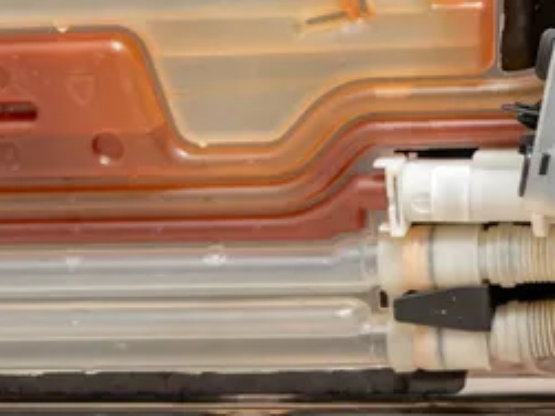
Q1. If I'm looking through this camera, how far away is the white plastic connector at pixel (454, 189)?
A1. about 59.2 cm

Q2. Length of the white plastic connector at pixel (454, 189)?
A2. about 4.2 cm

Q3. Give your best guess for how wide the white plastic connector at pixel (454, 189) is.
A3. about 1.9 cm

